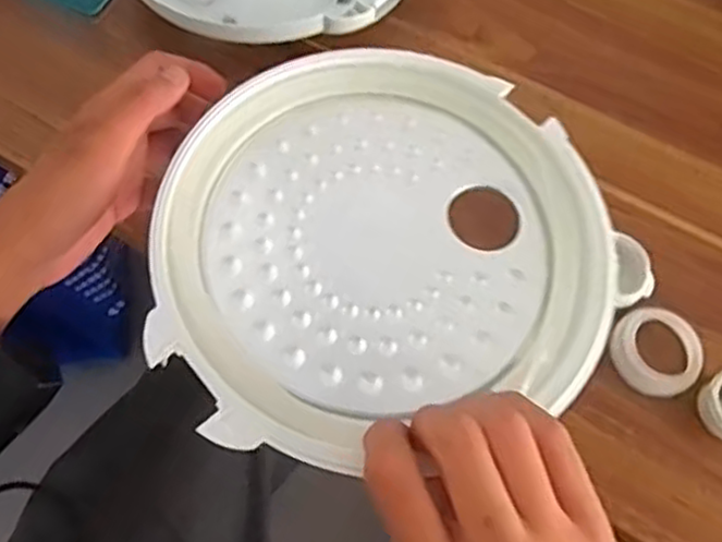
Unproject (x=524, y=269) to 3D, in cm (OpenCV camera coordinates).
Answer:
(7.2, -0.3, 34.9)

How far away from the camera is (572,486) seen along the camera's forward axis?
28.2cm

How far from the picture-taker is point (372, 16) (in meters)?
0.44

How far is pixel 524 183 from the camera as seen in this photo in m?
0.36

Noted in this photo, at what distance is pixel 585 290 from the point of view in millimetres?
338

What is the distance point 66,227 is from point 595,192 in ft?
0.81

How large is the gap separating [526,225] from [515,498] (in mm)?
135

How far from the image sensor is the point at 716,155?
50.1 cm

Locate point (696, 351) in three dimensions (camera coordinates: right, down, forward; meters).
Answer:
(0.179, 0.040, 0.437)

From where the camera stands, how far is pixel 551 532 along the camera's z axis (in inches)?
10.59

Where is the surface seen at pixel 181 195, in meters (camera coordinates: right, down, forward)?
(-0.085, -0.036, 0.342)

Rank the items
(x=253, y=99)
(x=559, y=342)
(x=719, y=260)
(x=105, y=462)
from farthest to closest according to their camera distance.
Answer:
(x=105, y=462)
(x=719, y=260)
(x=253, y=99)
(x=559, y=342)

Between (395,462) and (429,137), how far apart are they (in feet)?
0.55

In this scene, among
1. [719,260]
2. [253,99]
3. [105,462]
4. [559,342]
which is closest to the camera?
[559,342]

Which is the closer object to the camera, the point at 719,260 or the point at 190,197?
the point at 190,197

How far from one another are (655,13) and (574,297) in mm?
304

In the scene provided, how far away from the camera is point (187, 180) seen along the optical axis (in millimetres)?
345

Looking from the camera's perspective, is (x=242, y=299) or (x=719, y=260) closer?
(x=242, y=299)

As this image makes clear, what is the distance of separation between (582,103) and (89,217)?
329 mm

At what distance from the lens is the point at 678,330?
0.44m

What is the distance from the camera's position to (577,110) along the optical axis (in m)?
0.50

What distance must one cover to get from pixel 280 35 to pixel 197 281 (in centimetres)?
18.7
